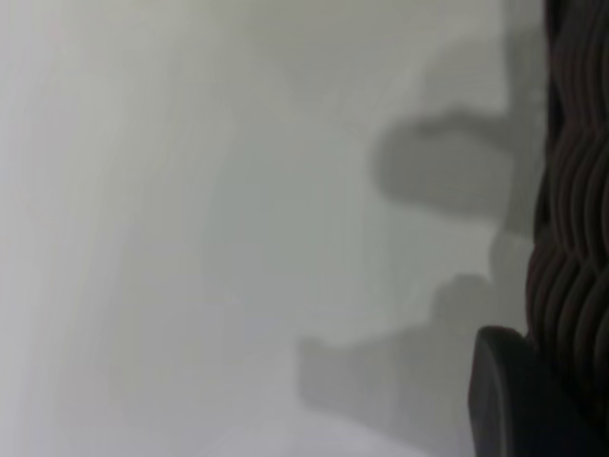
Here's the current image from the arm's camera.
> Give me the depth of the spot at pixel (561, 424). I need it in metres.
Roughly 0.089 m.
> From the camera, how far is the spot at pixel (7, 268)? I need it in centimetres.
Roughly 23.6 cm.
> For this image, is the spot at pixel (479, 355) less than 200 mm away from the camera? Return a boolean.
True
